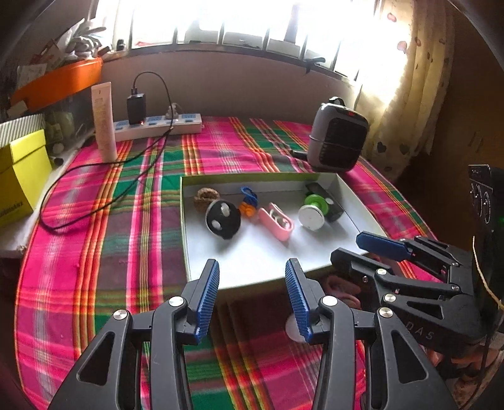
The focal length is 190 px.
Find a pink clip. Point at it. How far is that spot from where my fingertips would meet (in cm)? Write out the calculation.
Where the fingertips would meet: pixel (251, 264), depth ≈ 13.1 cm
Pink clip: pixel (279, 224), depth ≈ 23.0 cm
Ahead = object depth - fingertip depth = 23.0 - 13.1 = 9.9 cm
Right of the fingertips ≈ 3.3 cm
Down from the fingertips ≈ -2.3 cm
Distance = √(ahead² + right² + down²) = √(9.9² + 3.3² + (-2.3)²) = 10.7 cm
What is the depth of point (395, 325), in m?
0.051
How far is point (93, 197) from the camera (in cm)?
21.2
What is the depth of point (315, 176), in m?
0.285
